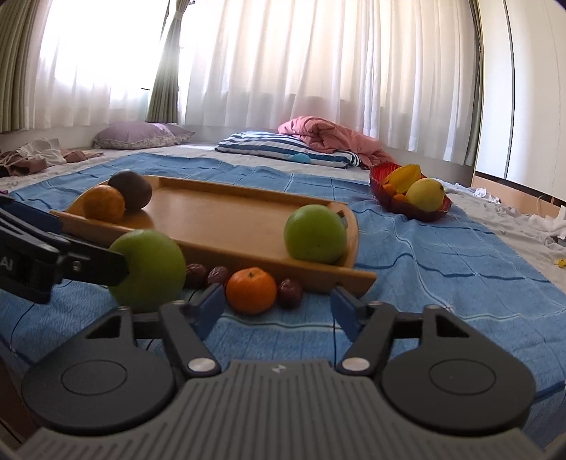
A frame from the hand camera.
Report the depth value at the purple pillow at pixel column 138, row 136.
A: 80.6 centimeters
B: 127.1 centimeters
B

Estimate depth: the mandarin at pixel column 251, row 290.
A: 31.3 centimeters
B: 17.5 centimeters
C: 9.8 centimeters
B

Let me know the depth of the spot at column 383, row 182.
A: 102.5 centimeters
B: 175.1 centimeters
C: 60.0 centimeters
C

Out of the spot at column 184, row 277 and the spot at column 432, row 67, which one is the farther away?
A: the spot at column 432, row 67
B: the spot at column 184, row 277
A

